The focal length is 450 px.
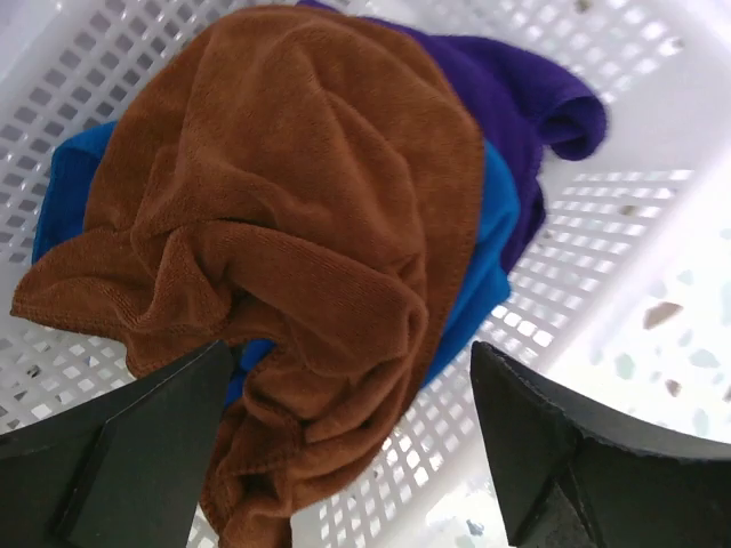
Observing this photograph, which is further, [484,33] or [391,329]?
[484,33]

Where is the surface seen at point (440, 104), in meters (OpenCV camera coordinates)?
(0.031, -0.079, 0.203)

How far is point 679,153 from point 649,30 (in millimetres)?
59

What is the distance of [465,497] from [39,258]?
293 mm

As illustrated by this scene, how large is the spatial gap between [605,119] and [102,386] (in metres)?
0.31

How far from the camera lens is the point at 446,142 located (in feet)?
0.67

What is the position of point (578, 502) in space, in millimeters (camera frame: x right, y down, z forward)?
(35, 38, 74)

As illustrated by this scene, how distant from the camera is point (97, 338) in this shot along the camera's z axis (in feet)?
0.86

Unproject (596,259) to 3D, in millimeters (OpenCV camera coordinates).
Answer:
(102, -8, 202)

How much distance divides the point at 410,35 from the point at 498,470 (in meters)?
0.22

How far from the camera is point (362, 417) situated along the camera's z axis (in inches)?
8.49

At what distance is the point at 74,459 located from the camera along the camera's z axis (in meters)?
0.07

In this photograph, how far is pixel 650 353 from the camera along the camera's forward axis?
29.1 cm

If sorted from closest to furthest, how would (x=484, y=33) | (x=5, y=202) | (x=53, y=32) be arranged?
(x=53, y=32) < (x=5, y=202) < (x=484, y=33)

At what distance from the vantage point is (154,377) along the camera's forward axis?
108 millimetres

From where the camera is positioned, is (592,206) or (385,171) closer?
(385,171)

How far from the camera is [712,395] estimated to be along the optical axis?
0.29 m

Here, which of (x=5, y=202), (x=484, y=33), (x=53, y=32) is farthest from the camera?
(x=484, y=33)

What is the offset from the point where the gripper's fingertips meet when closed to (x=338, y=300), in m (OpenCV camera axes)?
(-0.007, -0.014, 0.047)

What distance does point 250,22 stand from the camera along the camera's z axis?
0.697ft

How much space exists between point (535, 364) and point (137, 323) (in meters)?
0.18

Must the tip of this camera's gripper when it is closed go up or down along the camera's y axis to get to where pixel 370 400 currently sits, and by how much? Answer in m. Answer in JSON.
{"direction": "down", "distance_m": 0.034}

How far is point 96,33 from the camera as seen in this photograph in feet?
0.64

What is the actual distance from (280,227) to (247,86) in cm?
6.9

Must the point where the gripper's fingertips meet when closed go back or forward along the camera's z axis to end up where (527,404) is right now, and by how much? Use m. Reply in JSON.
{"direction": "back", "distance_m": 0.051}

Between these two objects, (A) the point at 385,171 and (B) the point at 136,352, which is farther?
(B) the point at 136,352

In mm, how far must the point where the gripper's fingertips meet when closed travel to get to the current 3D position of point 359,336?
50
